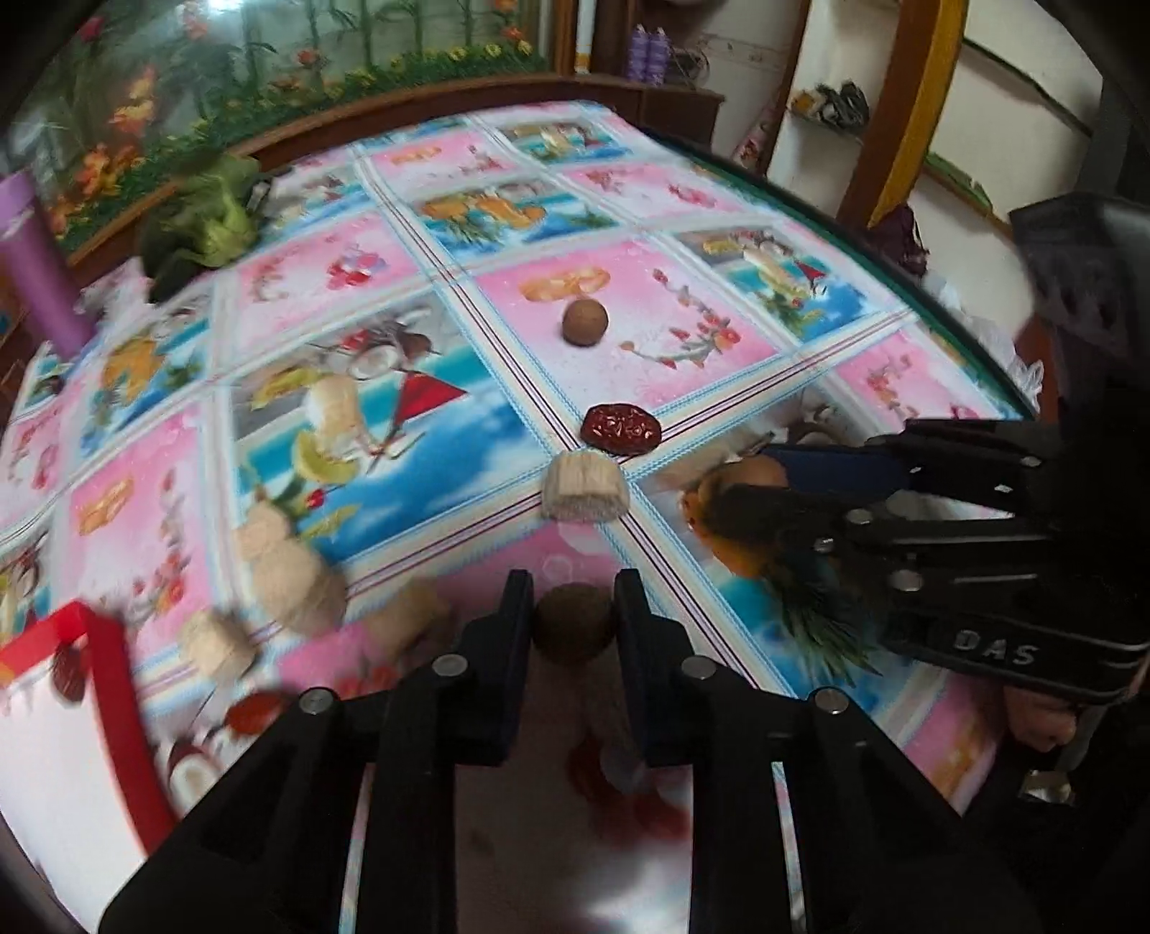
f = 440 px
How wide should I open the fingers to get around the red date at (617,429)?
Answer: 2.0 cm
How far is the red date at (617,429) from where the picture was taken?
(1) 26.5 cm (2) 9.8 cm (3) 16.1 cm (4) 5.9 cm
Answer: 3
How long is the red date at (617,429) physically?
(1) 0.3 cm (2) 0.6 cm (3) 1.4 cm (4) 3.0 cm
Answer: 4
